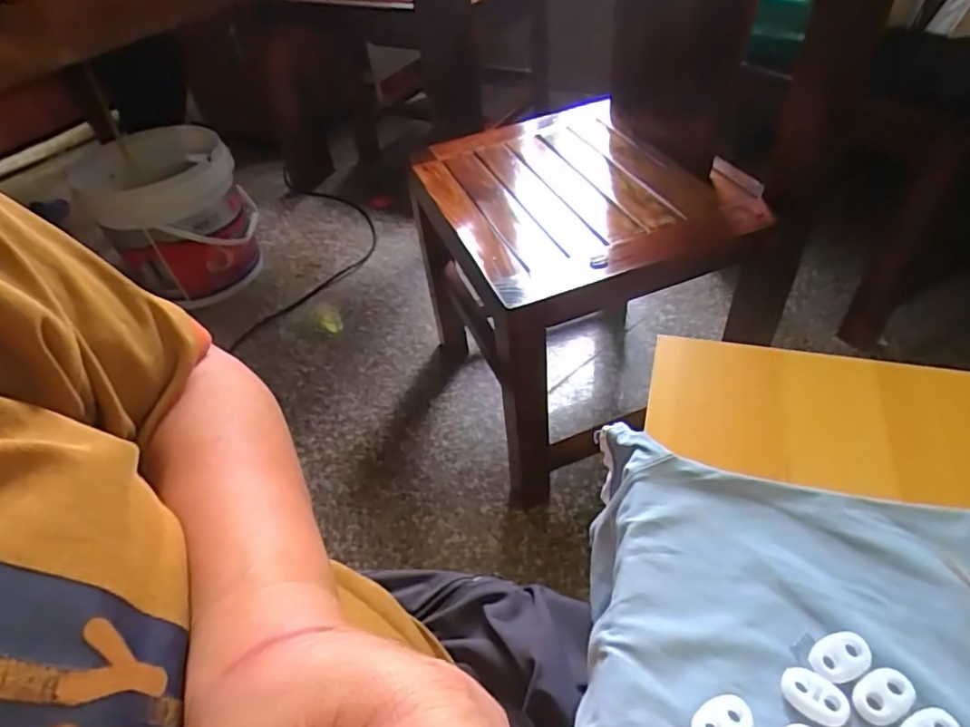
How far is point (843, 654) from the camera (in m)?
0.220
